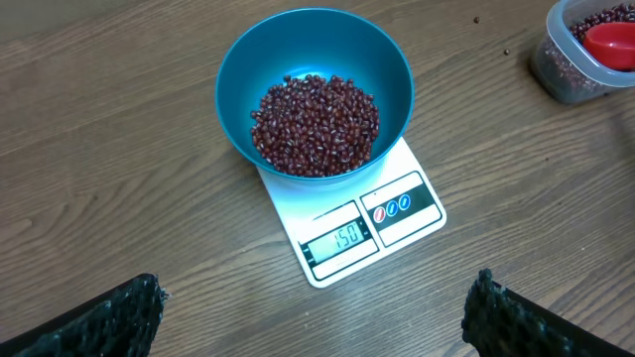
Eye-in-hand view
the camera and the surface at (253, 115) less than 0.2 meters apart? Answer in JSON. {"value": false}
the depth at the surface at (616, 78) (meters)? Answer in JSON. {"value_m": 0.311}
What's the camera depth reading for the surface at (437, 246) (meters)? Answer in JSON. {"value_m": 0.329}
Distance from camera: which is greater, the surface at (474, 136) or the surface at (332, 248)? Answer in JSON. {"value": "surface at (474, 136)"}
Estimate the camera's range to the surface at (225, 221). Give it in meters. Answer in JSON. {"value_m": 0.339}
how far the surface at (225, 221) from the surface at (107, 193)
Give it in meters. Answer in JSON. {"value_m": 0.137}
